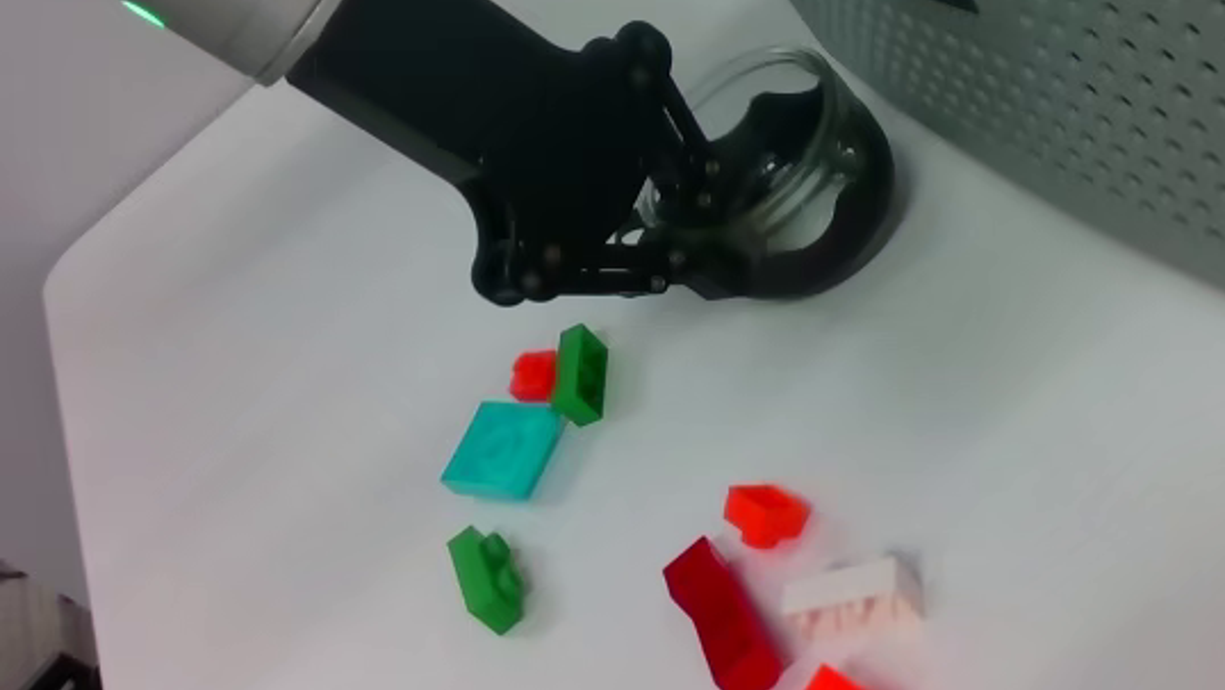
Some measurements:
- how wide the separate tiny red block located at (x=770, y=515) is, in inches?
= 0.9
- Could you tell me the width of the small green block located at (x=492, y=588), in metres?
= 0.017
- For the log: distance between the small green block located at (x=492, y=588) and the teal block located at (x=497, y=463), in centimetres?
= 4.8
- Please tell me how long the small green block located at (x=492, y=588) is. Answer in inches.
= 1.4
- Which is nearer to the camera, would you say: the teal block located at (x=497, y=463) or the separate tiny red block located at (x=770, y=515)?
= separate tiny red block
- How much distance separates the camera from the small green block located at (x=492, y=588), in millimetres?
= 401
